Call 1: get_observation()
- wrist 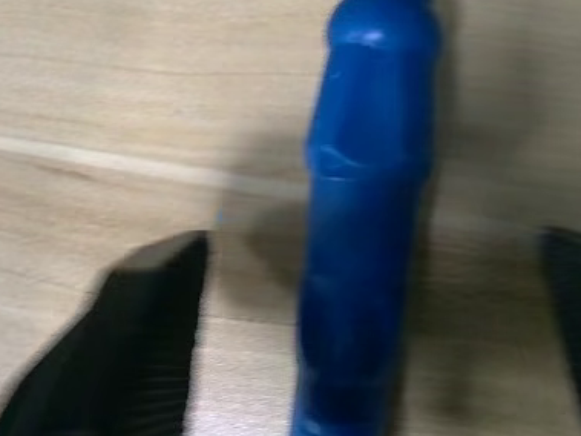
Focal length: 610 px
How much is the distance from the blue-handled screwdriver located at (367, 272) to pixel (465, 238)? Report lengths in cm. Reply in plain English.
The distance of the blue-handled screwdriver located at (367, 272) from pixel (465, 238) is about 2.1 centimetres.
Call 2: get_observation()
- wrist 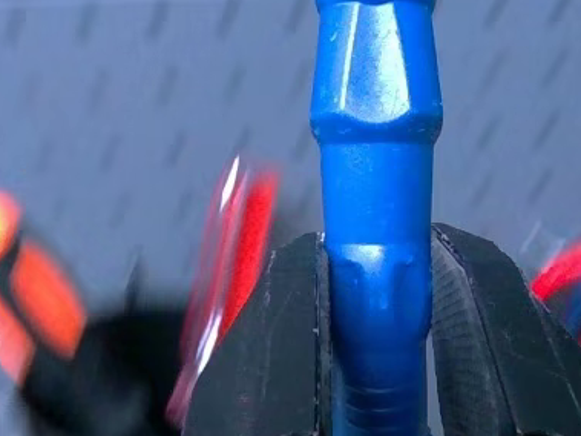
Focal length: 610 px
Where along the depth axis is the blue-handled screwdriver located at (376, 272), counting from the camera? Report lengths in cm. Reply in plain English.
The blue-handled screwdriver located at (376, 272) sits 8.9 centimetres from the camera.
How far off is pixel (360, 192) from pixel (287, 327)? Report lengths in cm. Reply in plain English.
The Euclidean distance from pixel (287, 327) to pixel (360, 192) measures 2.6 centimetres.
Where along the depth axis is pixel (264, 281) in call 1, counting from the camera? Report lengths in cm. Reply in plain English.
The camera sees pixel (264, 281) in call 1 at a depth of 11.1 centimetres.
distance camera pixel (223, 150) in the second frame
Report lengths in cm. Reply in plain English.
The distance from the camera to pixel (223, 150) in the second frame is 25.8 centimetres.
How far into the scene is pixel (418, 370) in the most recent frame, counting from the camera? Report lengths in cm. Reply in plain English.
Pixel (418, 370) in the most recent frame lies at roughly 9.6 centimetres from the camera.
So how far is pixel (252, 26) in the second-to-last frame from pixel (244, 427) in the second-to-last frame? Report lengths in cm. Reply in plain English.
Pixel (252, 26) in the second-to-last frame and pixel (244, 427) in the second-to-last frame sit about 7.5 centimetres from each other.
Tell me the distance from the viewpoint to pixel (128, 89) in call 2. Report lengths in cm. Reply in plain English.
The estimated depth of pixel (128, 89) in call 2 from the camera is 24.7 centimetres.
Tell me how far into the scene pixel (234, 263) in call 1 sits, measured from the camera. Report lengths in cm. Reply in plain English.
The camera sees pixel (234, 263) in call 1 at a depth of 11.2 centimetres.
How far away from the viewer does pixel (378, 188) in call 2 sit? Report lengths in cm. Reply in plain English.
The distance between the lens and pixel (378, 188) in call 2 is 8.8 centimetres.
